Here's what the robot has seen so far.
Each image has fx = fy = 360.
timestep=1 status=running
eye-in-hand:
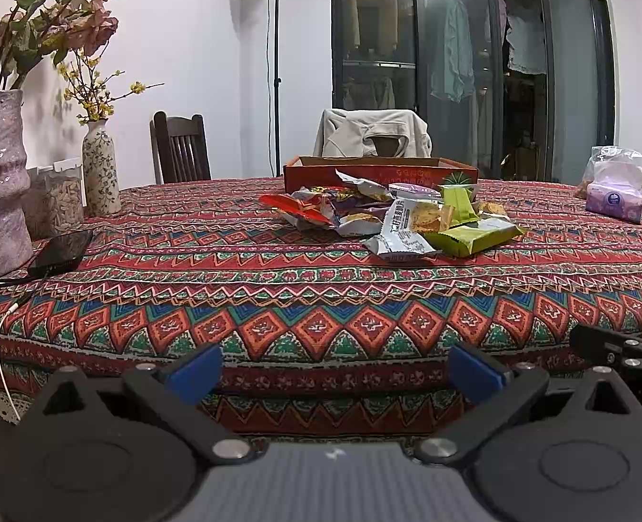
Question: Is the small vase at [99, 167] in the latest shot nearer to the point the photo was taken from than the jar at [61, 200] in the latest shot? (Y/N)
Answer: N

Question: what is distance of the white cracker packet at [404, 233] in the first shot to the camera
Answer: 1.2 feet

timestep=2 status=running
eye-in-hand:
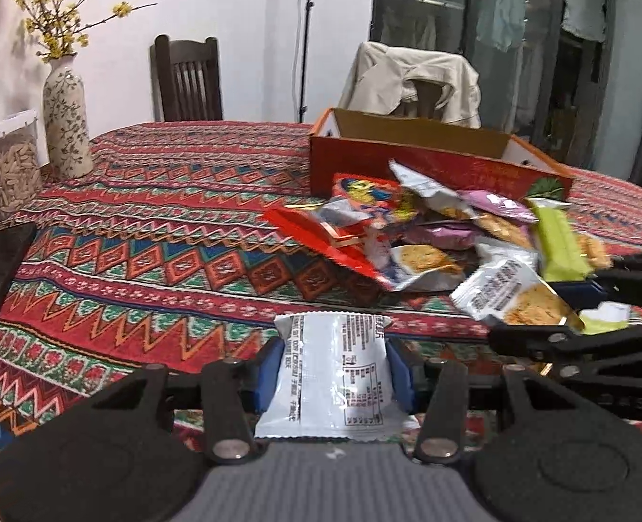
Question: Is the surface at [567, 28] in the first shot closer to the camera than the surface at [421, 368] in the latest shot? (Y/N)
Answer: N

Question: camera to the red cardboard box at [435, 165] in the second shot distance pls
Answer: 1.2 feet

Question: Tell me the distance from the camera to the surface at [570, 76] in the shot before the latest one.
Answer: 6.4 feet

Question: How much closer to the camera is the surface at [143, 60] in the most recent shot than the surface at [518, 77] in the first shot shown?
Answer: 6.7 feet

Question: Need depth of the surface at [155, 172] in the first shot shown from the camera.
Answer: 3.5 feet

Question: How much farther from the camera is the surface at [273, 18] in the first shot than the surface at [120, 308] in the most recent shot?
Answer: 4.9 feet

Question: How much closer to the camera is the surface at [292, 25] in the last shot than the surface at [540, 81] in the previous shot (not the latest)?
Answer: 3.3 feet

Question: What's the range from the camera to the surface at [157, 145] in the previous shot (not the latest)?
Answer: 3.4 feet

